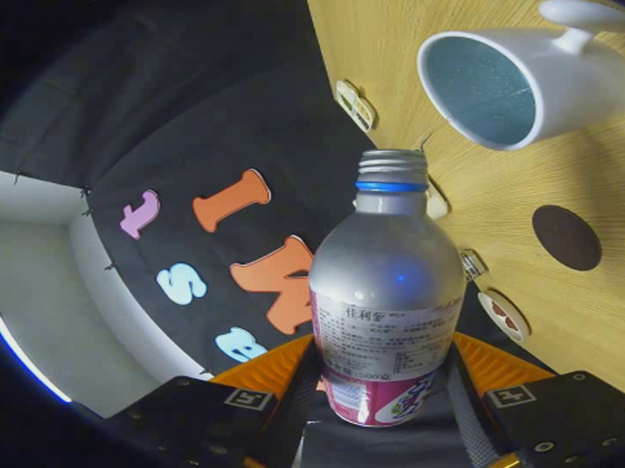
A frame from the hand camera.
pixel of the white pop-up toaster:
No white pop-up toaster in this image
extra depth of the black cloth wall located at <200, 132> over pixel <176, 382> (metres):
0.727
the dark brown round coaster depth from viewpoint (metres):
0.227
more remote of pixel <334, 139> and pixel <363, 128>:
pixel <334, 139>
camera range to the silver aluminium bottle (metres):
0.090
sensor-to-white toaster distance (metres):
Not found
